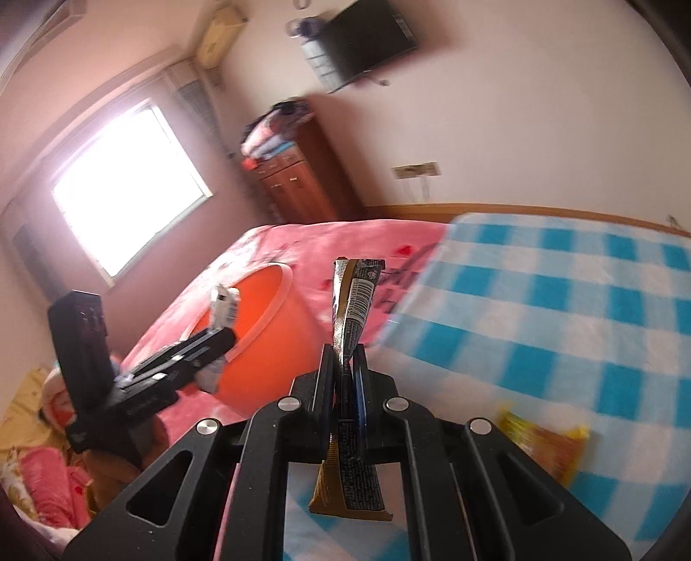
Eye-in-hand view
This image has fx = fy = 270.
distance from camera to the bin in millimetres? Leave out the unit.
267

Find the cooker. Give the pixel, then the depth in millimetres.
Not in this picture

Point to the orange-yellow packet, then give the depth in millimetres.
(539, 439), 144 millimetres

